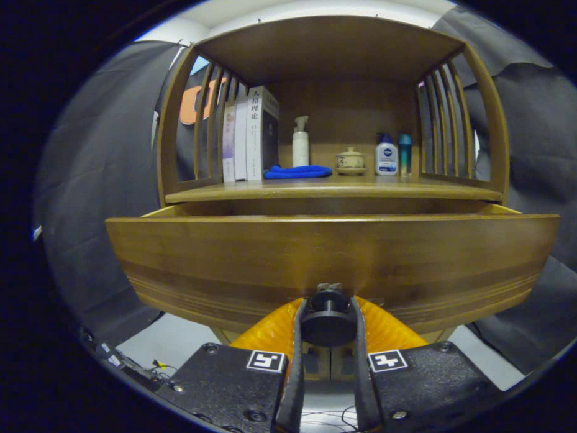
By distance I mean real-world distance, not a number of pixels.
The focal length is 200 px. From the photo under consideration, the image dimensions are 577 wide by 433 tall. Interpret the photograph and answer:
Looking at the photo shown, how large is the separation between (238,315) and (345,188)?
0.632ft

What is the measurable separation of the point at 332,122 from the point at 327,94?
0.112 metres

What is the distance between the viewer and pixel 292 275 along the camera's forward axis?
0.137 metres

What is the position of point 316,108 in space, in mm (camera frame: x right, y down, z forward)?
(62, -358, 494)

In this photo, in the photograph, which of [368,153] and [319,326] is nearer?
[319,326]

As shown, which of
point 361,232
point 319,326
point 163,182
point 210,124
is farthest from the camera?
point 210,124

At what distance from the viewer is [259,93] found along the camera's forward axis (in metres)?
0.372

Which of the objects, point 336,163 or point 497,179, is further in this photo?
point 336,163

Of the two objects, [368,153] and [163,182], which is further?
[368,153]

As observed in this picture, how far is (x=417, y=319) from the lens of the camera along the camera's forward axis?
0.421ft

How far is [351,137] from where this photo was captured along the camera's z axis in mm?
498

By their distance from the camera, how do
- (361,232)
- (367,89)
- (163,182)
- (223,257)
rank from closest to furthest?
(361,232), (223,257), (163,182), (367,89)

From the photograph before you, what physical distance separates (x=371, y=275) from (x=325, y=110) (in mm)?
540

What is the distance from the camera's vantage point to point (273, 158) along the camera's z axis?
514 mm

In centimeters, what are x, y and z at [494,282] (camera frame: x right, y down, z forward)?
(19.4, 7.7, 10.3)

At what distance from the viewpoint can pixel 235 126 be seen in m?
0.410

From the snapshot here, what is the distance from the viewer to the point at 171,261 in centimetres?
16.1

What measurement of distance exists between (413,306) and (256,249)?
0.454 ft

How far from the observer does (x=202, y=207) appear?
31.8cm

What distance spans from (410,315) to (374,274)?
0.068 metres

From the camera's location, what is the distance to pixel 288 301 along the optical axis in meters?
0.145

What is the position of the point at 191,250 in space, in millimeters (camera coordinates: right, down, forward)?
(-83, 31, 151)
